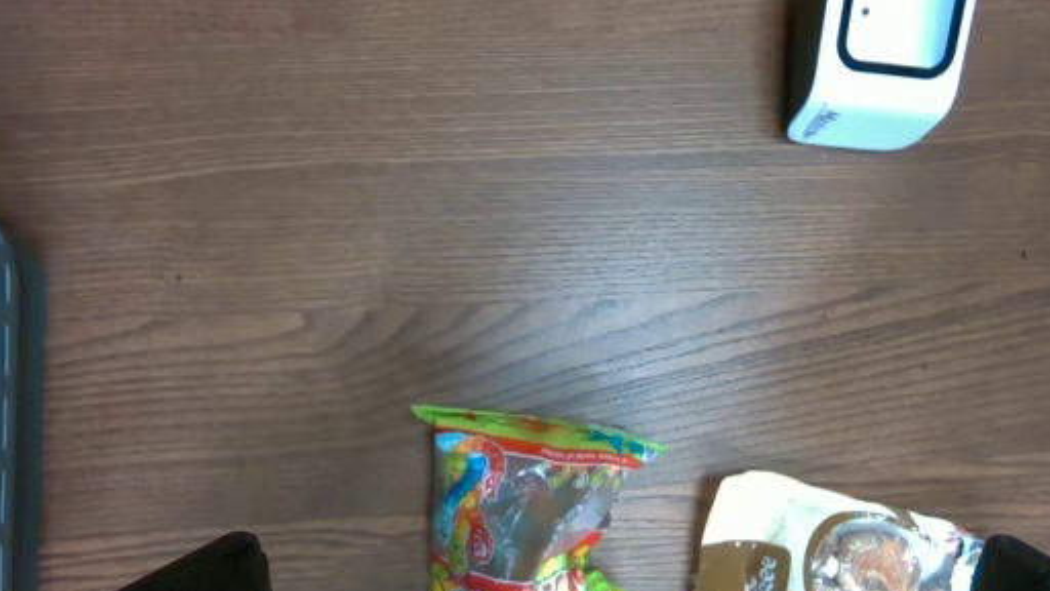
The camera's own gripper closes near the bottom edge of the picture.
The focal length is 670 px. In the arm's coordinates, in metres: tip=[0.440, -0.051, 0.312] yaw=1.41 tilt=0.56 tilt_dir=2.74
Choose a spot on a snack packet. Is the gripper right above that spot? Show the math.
Snack packet: at (532, 470)
Going straight down, the gripper lands at: (533, 436)
Error right in the image ≈ -0.001 m
Error up in the image ≈ -0.018 m
Image right, in the arm's axes = (cos(yaw), sin(yaw)) = (cos(1.41), sin(1.41)) = (0.160, 0.987)
Image up, in the arm's axes = (-sin(yaw), cos(yaw)) = (-0.987, 0.160)
Move = error right × image right + error up × image up = -0.001 × (0.160, 0.987) + (-0.018) × (-0.987, 0.160) = (0.018, -0.004) m
New position = tip + move = (0.440, -0.051) + (0.018, -0.004) = (0.458, -0.055) m
Distance to move = √(0.018² + (-0.004)²) = 0.018 m
Lined up (within 0.02 m)? 0.018 < 0.02, so yes
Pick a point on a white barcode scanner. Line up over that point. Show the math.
White barcode scanner: at (882, 15)
Going straight down, the gripper lands at: (533, 436)
Error right in the image ≈ 0.190 m
Error up in the image ≈ 0.240 m
Image right, in the arm's axes = (cos(yaw), sin(yaw)) = (cos(1.41), sin(1.41)) = (0.160, 0.987)
Image up, in the arm's axes = (-sin(yaw), cos(yaw)) = (-0.987, 0.160)
Move = error right × image right + error up × image up = 0.190 × (0.160, 0.987) + 0.240 × (-0.987, 0.160) = (-0.206, 0.226) m
New position = tip + move = (0.440, -0.051) + (-0.206, 0.226) = (0.234, 0.175) m
Distance to move = √((-0.206)² + 0.226²) = 0.306 m
Lined up before the move (within 0.02 m)? 0.306 ≥ 0.02, so no
